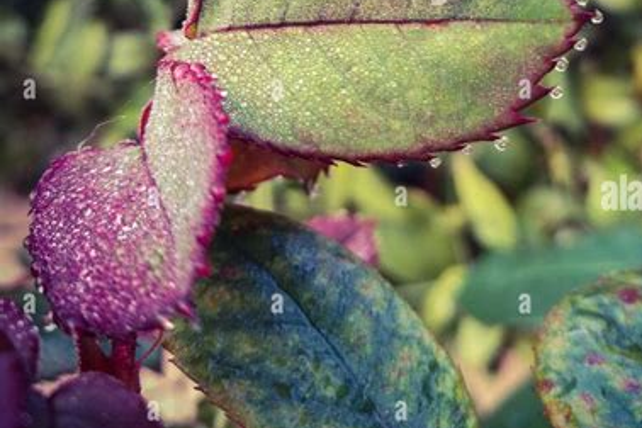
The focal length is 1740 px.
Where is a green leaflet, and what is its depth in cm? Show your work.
Pixel: (374, 17)
Opposite edges: (191, 14), (581, 21)
Size in pixels = sqrt((581 - 191)^2 + (21 - 14)^2) = 390 px
Real size: about 3.9 cm
Distance = focal length * real size / size in pixels = 1740 * 3.9 / 390 = 17.4 cm
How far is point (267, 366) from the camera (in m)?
0.190
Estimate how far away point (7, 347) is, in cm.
17.1
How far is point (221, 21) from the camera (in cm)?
17.9
